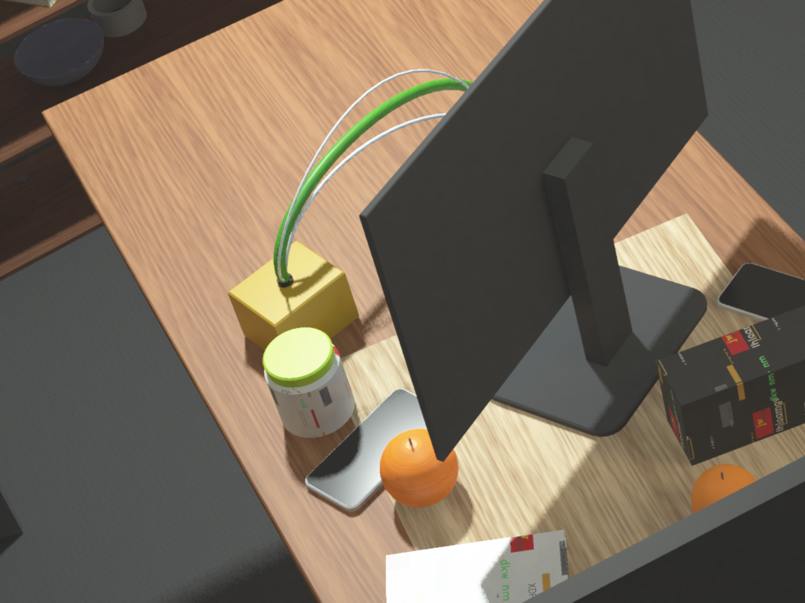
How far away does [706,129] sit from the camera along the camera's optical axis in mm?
3679

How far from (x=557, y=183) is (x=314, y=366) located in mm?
336

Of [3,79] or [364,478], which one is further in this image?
[3,79]

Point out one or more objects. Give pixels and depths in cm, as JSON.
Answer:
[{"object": "jar", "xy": [308, 382], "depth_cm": 224.6}, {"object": "monitor", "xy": [543, 223], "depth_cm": 213.3}]

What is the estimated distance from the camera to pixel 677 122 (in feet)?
7.583

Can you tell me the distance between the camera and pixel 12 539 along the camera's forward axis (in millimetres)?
3366

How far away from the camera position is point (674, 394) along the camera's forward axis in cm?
211.8

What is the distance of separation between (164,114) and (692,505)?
0.988 metres

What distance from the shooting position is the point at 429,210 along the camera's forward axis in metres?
1.954

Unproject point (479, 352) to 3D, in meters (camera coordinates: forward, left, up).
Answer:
(2.099, -0.074, -0.050)

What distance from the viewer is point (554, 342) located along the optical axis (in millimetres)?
2315

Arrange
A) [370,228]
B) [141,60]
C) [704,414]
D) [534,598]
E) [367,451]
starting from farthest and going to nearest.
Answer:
[141,60] → [367,451] → [704,414] → [370,228] → [534,598]

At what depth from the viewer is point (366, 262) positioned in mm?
2482

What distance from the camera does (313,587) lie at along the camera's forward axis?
2167mm

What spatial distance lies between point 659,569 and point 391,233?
1.615 feet

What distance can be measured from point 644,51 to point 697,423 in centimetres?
38.5

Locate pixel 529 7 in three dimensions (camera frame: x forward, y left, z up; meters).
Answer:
(2.747, -0.161, 0.373)

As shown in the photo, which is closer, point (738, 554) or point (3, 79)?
point (738, 554)
